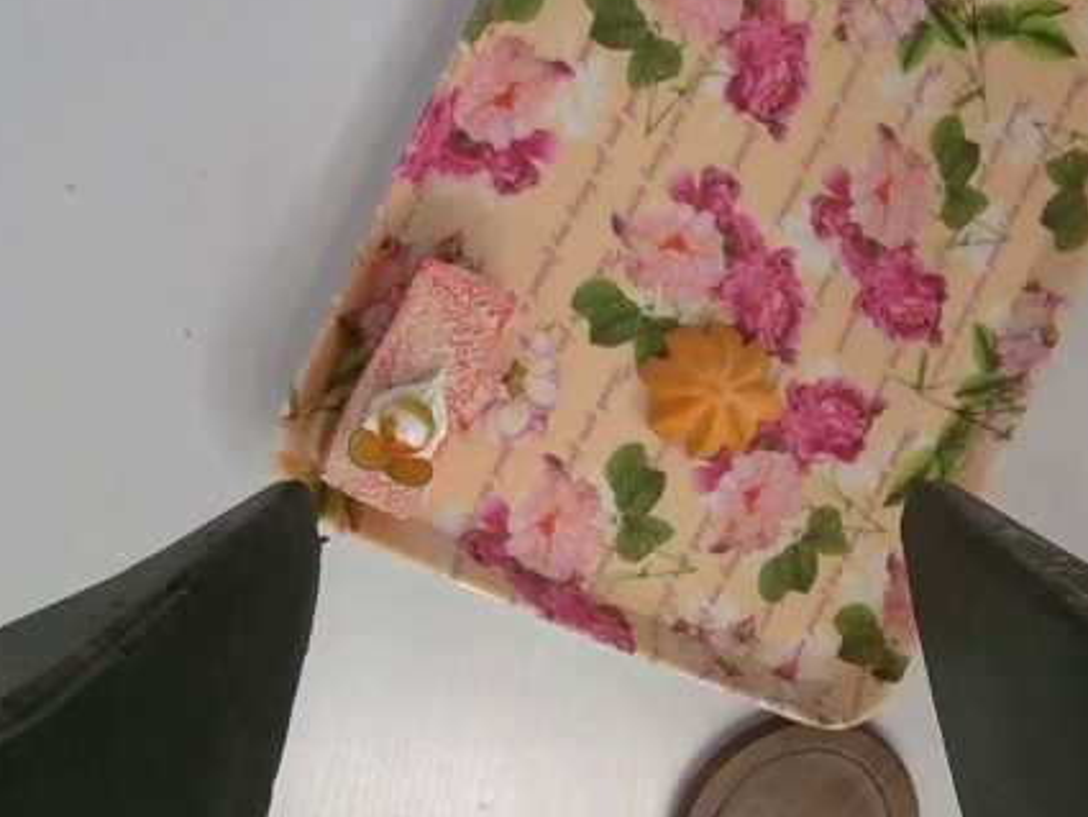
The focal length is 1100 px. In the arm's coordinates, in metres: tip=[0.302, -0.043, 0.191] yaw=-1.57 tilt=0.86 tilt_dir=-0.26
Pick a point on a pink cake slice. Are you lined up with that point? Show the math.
Pink cake slice: pixel (454, 311)
Spot straight below the gripper: (459, 410)
Error right in the picture ≈ -0.001 m
Error up in the picture ≈ 0.026 m
Picture right, in the arm's axes = (cos(yaw), sin(yaw)) = (cos(-1.57), sin(-1.57)) = (0.001, -1.000)
Picture up, in the arm's axes = (-sin(yaw), cos(yaw)) = (1.000, 0.001)
Move = error right * picture right + error up * picture up = -0.001 * (0.001, -1.000) + 0.026 * (1.000, 0.001) = (0.026, 0.001) m
Target = tip + move = (0.302, -0.043) + (0.026, 0.001) = (0.328, -0.042) m
Length of the move = sqrt(0.026^2 + 0.001^2) = 0.026 m
Lined up (within 0.02 m)? 0.026 >= 0.02, so no
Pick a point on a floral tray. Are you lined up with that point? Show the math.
Floral tray: pixel (787, 124)
Spot straight below the gripper: (459, 410)
Error right in the picture ≈ 0.107 m
Error up in the picture ≈ 0.083 m
Picture right, in the arm's axes = (cos(yaw), sin(yaw)) = (cos(-1.57), sin(-1.57)) = (0.001, -1.000)
Picture up, in the arm's axes = (-sin(yaw), cos(yaw)) = (1.000, 0.001)
Move = error right * picture right + error up * picture up = 0.107 * (0.001, -1.000) + 0.083 * (1.000, 0.001) = (0.083, -0.107) m
Target = tip + move = (0.302, -0.043) + (0.083, -0.107) = (0.385, -0.150) m
Length of the move = sqrt(0.083^2 + (-0.107)^2) = 0.135 m
Lined up (within 0.02 m)? 0.135 >= 0.02, so no
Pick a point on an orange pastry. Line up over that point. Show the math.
Orange pastry: pixel (710, 400)
Spot straight below the gripper: (459, 410)
Error right in the picture ≈ 0.078 m
Error up in the picture ≈ -0.001 m
Picture right, in the arm's axes = (cos(yaw), sin(yaw)) = (cos(-1.57), sin(-1.57)) = (0.001, -1.000)
Picture up, in the arm's axes = (-sin(yaw), cos(yaw)) = (1.000, 0.001)
Move = error right * picture right + error up * picture up = 0.078 * (0.001, -1.000) + (-0.001) * (1.000, 0.001) = (-0.001, -0.078) m
Target = tip + move = (0.302, -0.043) + (-0.001, -0.078) = (0.301, -0.121) m
Length of the move = sqrt((-0.001)^2 + (-0.078)^2) = 0.078 m
Lined up already (within 0.02 m)? 0.078 >= 0.02, so no
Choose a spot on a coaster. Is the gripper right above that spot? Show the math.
Coaster: pixel (802, 805)
Spot straight below the gripper: (459, 410)
Error right in the picture ≈ 0.116 m
Error up in the picture ≈ -0.138 m
Picture right, in the arm's axes = (cos(yaw), sin(yaw)) = (cos(-1.57), sin(-1.57)) = (0.001, -1.000)
Picture up, in the arm's axes = (-sin(yaw), cos(yaw)) = (1.000, 0.001)
Move = error right * picture right + error up * picture up = 0.116 * (0.001, -1.000) + (-0.138) * (1.000, 0.001) = (-0.138, -0.116) m
Target = tip + move = (0.302, -0.043) + (-0.138, -0.116) = (0.164, -0.159) m
Length of the move = sqrt((-0.138)^2 + (-0.116)^2) = 0.180 m
Lined up (within 0.02 m)? 0.180 >= 0.02, so no
